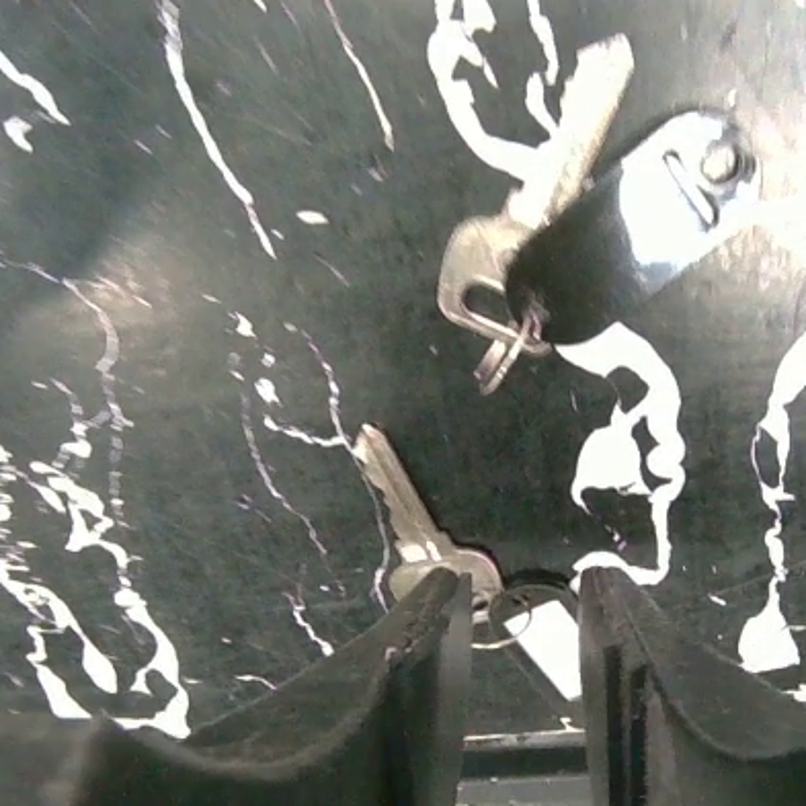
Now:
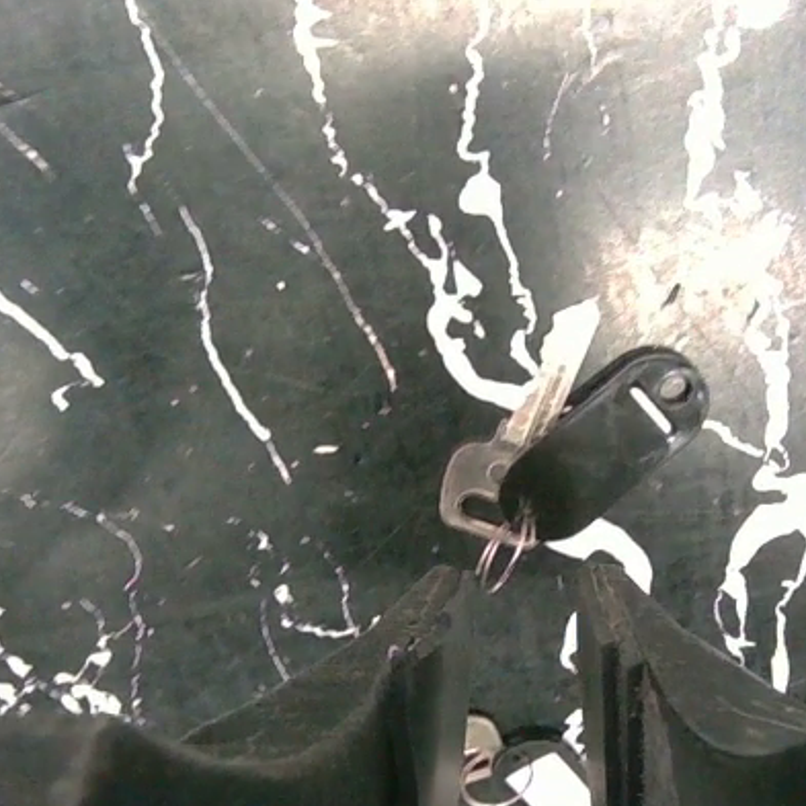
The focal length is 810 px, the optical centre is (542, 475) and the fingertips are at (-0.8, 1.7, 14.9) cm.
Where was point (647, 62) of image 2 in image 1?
out of view
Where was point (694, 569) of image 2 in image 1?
[730, 398]
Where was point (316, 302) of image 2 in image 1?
[300, 26]
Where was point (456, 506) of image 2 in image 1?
[456, 297]
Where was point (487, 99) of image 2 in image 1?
out of view
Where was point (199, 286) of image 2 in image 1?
out of view
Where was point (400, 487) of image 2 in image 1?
[395, 269]
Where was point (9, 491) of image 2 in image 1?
out of view
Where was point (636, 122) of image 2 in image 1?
out of view
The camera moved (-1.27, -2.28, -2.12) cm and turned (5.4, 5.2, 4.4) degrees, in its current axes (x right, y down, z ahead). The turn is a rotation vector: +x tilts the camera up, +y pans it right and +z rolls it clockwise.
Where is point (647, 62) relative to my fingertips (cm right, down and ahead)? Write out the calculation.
In image 1: out of view, so can't triangulate
Depth by eye ≈ 13.4 cm
Right of the camera = (x - centre x) * depth / focal length = (647 - 542) * 13.4 / 810 = 1.7 cm
Down from the camera = (y - centre y) * depth / focal length = (62 - 475) * 13.4 / 810 = -6.8 cm
Offset = (right, down, depth) - fingertips = (1.7, -6.8, 13.4) - (-0.8, 1.7, 14.9) = (2.5, -8.5, -1.5) cm
Between the fingers? no
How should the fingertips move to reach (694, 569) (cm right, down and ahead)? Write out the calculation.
In image 1: (730, 398)
Lens distortion: small
Without the rotation = (730, 398) rotated by (-5.4, -5.2, -4.4) degrees = (650, 464)
Disparity in y = 464 - 569 = -105 px
Pixels from centre = 464 - 475 = -11 px
Depth = (focal length * move down - pixels from centre * move ahead) / disparity = (810 * (-2.28) - (-11) * (-2.12)) / (-105) = (-1846.8 - 23.32) / (-105) = -1870.12 / (-105) = 17.8 cm
Right of the camera = (x - centre x) * depth / focal length = (694 - 542) * 17.8 / 810 = 3.3 cm
Down from the camera = (y - centre y) * depth / focal length = (569 - 475) * 17.8 / 810 = 2.1 cm
Offset = (right, down, depth) - fingertips = (3.3, 2.1, 17.8) - (-0.8, 1.7, 14.9) = (4.1, 0.4, 2.9) cm
Between the fingers? no
